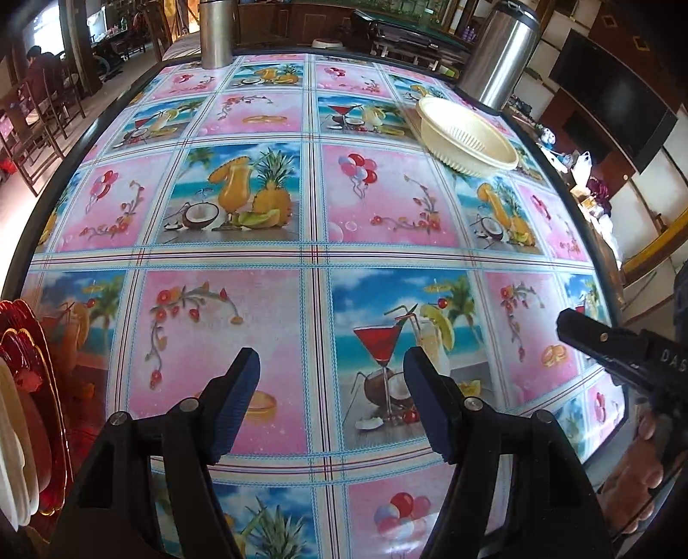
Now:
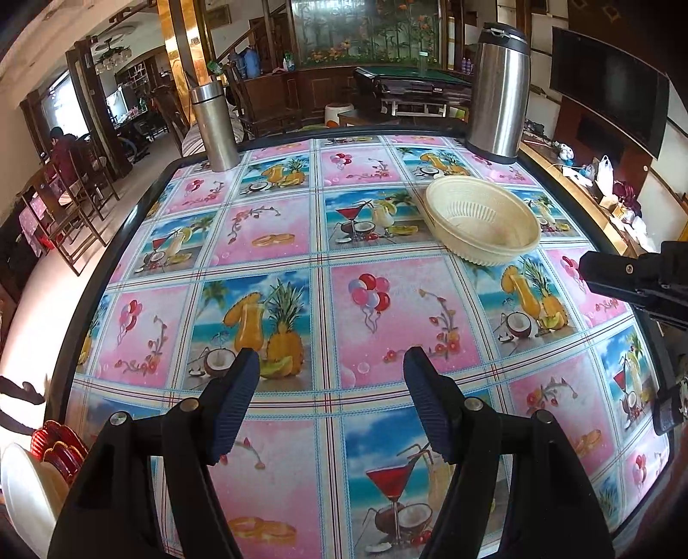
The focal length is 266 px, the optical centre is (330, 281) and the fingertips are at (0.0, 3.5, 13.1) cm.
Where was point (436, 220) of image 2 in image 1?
[426, 124]
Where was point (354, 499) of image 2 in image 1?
[341, 360]
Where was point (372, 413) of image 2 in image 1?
[359, 268]
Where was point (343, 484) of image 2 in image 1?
[330, 342]
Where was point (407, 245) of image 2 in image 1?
[394, 141]
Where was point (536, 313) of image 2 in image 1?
[507, 225]
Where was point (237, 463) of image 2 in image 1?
[210, 319]
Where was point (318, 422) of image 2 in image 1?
[304, 272]
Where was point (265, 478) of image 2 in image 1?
[241, 336]
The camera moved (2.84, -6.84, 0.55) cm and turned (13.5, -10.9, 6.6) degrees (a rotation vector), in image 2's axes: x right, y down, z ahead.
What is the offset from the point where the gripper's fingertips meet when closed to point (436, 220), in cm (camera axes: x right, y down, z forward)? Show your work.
In image 1: (426, 124)
Lens distortion: too large to triangulate
Depth by eye ≈ 24.3 cm
Right of the camera ≈ 10.5 cm
Down from the camera ≈ -6.1 cm
Offset = (right, down, depth) - fingertips = (10.5, -6.1, 24.3) - (0.0, 3.5, 13.1) = (10.5, -9.6, 11.2) cm
Between the fingers? no
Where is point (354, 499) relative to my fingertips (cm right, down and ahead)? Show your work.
In image 1: (341, 360)
Lens distortion: too large to triangulate
Depth by eye ≈ 14.0 cm
Right of the camera ≈ 1.7 cm
Down from the camera ≈ 15.4 cm
Offset = (right, down, depth) - fingertips = (1.7, 15.4, 14.0) - (0.0, 3.5, 13.1) = (1.7, 11.9, 0.9) cm
Between the fingers? no
